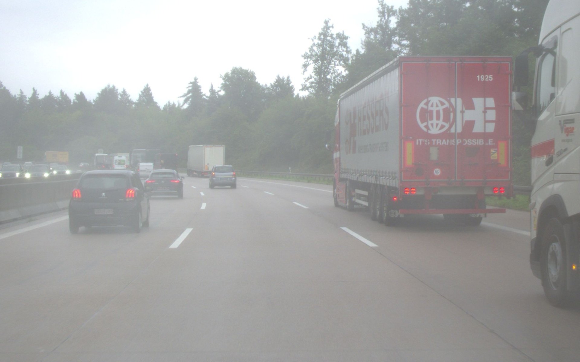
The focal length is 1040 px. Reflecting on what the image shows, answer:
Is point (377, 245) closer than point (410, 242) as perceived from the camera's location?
Yes

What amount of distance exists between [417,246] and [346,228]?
61.9 inches

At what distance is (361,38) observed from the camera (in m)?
22.2

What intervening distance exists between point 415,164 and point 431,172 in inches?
16.4

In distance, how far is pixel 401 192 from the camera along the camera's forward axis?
22491mm

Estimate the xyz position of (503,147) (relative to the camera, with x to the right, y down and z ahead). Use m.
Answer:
(4.66, -0.65, 22.36)

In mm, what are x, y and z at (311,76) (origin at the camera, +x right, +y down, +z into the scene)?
(519, -2187, 22465)

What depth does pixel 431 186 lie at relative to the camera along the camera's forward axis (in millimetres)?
22363

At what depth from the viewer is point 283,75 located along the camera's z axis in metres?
22.4

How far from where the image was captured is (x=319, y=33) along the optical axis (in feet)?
73.3

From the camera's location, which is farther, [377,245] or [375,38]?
[375,38]

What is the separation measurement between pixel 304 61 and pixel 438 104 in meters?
3.03

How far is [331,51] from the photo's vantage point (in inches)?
883

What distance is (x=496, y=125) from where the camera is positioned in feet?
73.4

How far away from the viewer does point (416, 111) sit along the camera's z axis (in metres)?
22.1

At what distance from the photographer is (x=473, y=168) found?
2237 cm

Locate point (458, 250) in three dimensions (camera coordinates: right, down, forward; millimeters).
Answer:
(3104, 1329, 18863)

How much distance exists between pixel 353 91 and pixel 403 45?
4.71 ft

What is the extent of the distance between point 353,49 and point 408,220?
387cm

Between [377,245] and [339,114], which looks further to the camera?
[339,114]

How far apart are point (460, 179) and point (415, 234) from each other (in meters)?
1.53
